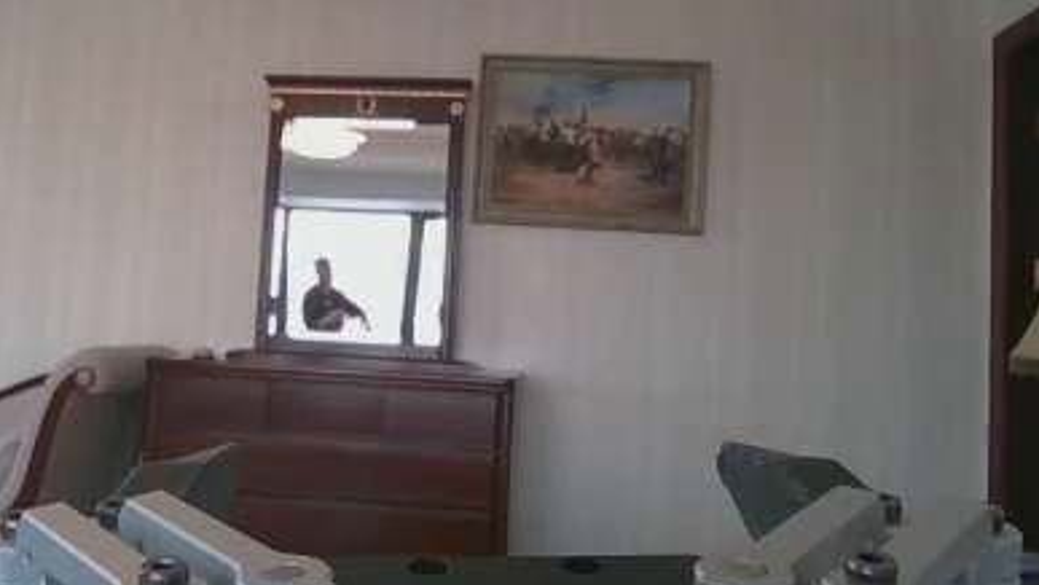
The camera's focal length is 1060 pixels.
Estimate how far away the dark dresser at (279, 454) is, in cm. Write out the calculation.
Physical size ~ 115.4 cm
Edge pixels: (140, 446), (507, 468)
Size in the image = sqrt((507 - 140)**2 + (468 - 446)**2) = 368 px
Distance = focal length * physical size / size in the image = 1060 * 115.4 / 368 = 332.4 cm
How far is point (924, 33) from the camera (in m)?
3.650
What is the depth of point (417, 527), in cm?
322.1
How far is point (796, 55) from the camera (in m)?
3.698
